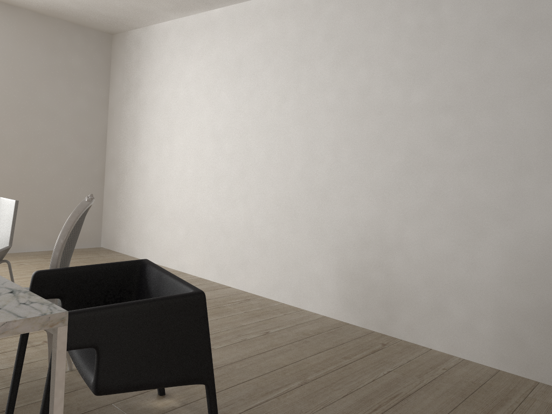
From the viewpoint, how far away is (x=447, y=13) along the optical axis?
283cm

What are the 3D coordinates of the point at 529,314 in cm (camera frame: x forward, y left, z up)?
(254, -134, -57)

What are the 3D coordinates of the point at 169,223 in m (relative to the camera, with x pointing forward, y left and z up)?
(4.61, 1.03, -0.16)

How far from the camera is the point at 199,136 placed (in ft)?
14.2

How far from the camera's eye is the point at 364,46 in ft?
10.5

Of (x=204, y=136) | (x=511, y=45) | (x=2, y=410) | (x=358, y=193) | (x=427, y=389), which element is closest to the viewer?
(x=2, y=410)

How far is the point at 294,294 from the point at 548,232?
177cm

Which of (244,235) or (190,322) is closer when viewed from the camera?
(190,322)

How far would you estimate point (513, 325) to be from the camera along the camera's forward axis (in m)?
2.59

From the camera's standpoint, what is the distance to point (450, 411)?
6.90ft

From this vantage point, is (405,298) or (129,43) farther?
(129,43)

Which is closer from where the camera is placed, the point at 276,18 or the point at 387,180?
the point at 387,180

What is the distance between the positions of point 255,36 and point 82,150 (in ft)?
8.06

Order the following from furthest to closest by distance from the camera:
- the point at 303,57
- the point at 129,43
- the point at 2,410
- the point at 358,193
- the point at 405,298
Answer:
the point at 129,43, the point at 303,57, the point at 358,193, the point at 405,298, the point at 2,410

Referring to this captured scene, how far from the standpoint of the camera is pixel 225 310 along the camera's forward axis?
334 cm

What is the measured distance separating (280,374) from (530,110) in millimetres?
1893

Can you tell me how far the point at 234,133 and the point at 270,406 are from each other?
2501 mm

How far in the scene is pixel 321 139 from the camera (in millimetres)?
3430

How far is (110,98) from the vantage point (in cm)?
533

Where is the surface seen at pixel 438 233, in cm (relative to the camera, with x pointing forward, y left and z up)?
(286, -97, -16)

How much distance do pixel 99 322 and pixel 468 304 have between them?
2.15 m

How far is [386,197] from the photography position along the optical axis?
10.1 feet

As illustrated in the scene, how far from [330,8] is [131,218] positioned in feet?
9.66
